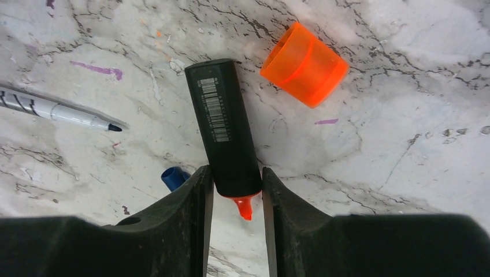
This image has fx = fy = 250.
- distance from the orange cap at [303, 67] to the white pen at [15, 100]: 148 mm
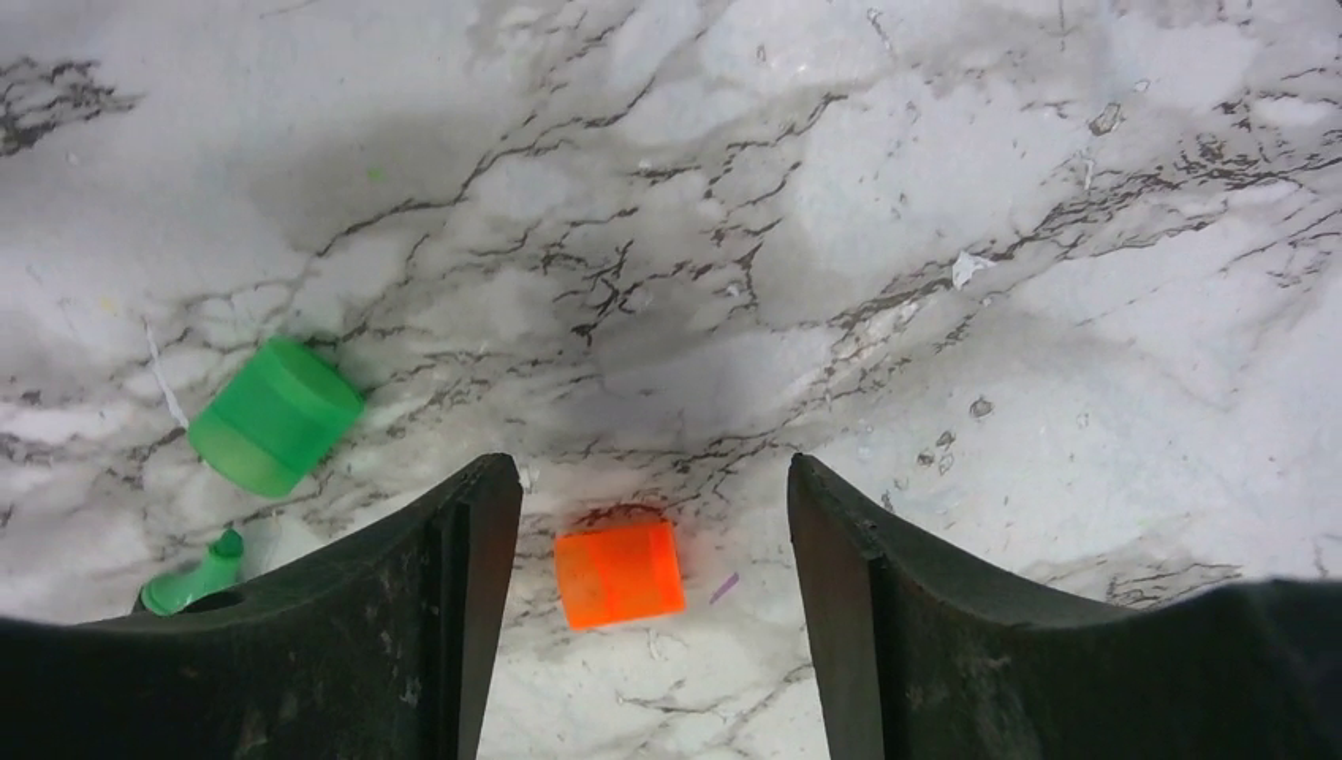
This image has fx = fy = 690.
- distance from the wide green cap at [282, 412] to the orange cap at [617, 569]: 86 mm
